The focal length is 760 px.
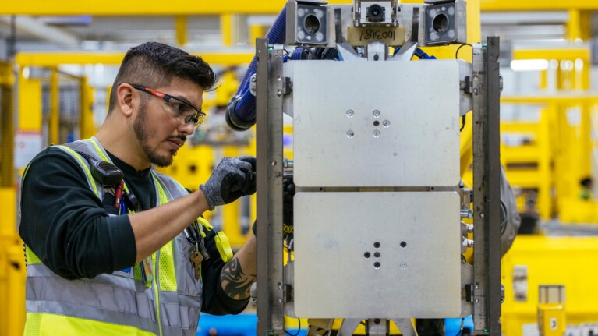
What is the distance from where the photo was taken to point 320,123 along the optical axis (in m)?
1.98

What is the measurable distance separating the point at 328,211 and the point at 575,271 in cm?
327

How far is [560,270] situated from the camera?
4750 mm

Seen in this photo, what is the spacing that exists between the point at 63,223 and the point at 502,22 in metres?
14.0

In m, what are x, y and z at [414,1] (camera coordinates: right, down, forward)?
(0.47, -0.68, 3.10)

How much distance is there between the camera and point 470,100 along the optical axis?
2033 mm

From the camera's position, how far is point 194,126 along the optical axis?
2.46m

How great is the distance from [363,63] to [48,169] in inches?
36.8

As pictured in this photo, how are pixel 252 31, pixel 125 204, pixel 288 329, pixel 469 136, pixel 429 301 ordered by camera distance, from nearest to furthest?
pixel 429 301 < pixel 125 204 < pixel 469 136 < pixel 288 329 < pixel 252 31

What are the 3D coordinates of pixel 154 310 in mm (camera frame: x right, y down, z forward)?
(-450, 445, 2371)

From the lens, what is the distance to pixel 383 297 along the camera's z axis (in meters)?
1.99

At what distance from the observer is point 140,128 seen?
2.39 metres

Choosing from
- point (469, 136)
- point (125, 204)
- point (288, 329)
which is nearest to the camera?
point (125, 204)

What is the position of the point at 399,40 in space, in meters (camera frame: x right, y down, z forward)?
(0.28, -0.35, 2.11)

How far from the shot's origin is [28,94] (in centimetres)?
676

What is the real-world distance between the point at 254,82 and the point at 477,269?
2.56ft

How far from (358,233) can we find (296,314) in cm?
27

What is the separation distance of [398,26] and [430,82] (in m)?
0.21

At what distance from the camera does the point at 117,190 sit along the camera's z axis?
2.29 metres

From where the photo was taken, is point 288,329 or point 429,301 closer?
point 429,301

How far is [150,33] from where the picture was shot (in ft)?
58.2

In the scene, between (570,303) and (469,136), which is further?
(570,303)

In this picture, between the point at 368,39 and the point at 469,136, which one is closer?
the point at 368,39
